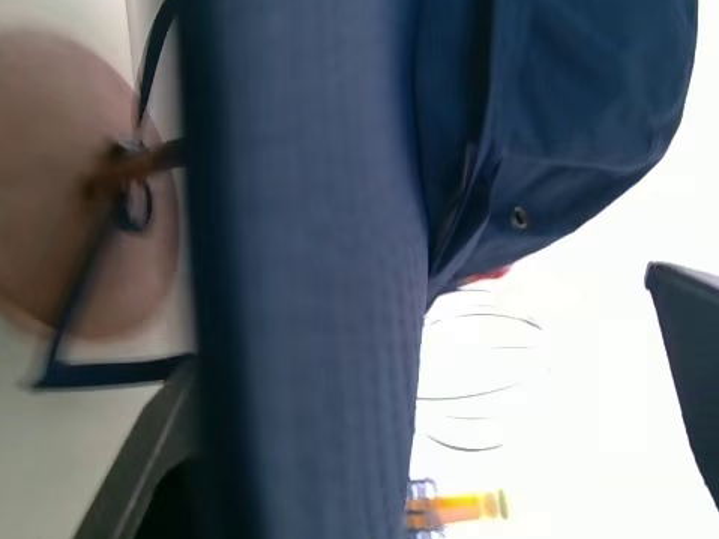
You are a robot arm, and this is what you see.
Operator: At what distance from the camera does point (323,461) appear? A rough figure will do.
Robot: 82 mm
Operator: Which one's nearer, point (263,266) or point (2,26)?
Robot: point (263,266)
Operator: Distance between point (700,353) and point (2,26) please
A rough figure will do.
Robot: 303 mm
